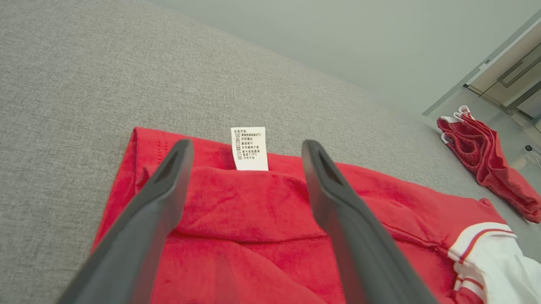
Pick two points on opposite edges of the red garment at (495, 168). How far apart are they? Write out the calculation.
Physical span ≈ 19.7 cm
Endpoints: (453, 117), (540, 221)
Span in the image = √((540 − 453)² + (221 − 117)²) = 136 px
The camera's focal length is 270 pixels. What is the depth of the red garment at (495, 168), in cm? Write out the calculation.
Depth = focal length × physical span ÷ span in the image = 270 × 19.7 ÷ 136 = 39.1 cm
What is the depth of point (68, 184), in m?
0.141
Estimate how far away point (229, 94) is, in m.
0.254
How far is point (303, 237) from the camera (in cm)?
17.0
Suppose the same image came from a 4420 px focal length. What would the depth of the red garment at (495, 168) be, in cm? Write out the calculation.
Depth = focal length × physical span ÷ span in the image = 4420 × 19.7 ÷ 136 = 640.2 cm
